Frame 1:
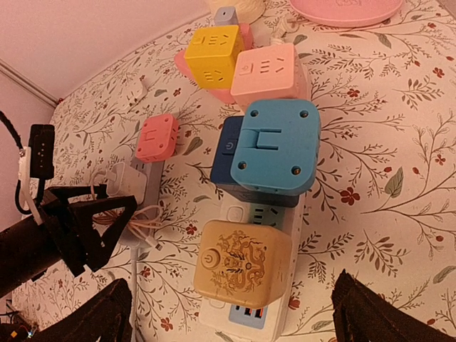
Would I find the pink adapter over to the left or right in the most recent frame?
left
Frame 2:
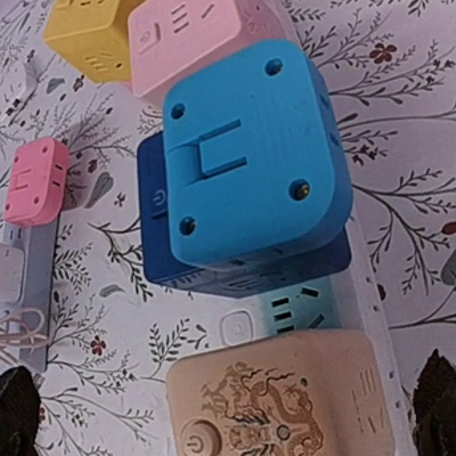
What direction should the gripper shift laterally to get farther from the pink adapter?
right
